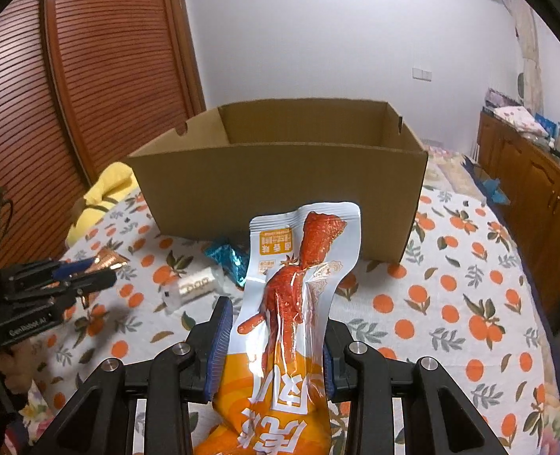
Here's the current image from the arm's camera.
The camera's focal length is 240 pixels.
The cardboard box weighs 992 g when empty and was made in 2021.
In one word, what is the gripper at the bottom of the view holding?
Packet
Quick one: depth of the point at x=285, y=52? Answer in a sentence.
By my estimate, the point at x=285, y=52 is 161.8 centimetres from the camera.
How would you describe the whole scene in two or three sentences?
A table covered with a white cloth patterned with orange flowers and green leaves stands in a room with pale walls. An open brown cardboard box sits on it, with a clear packet and a shiny blue one nearby, while a black gripper holds an orange and clear packet in front. Wooden furniture stands at the right, and another black gripper reaches in from the left.
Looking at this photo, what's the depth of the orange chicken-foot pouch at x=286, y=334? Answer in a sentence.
The camera is separated from the orange chicken-foot pouch at x=286, y=334 by 9.6 centimetres.
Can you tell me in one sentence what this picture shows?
A black gripper holds a shiny orange and clear packet above a table with a floral cloth, where an open cardboard box and a few small packets sit.
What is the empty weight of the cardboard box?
The empty cardboard box weighs 992 g.
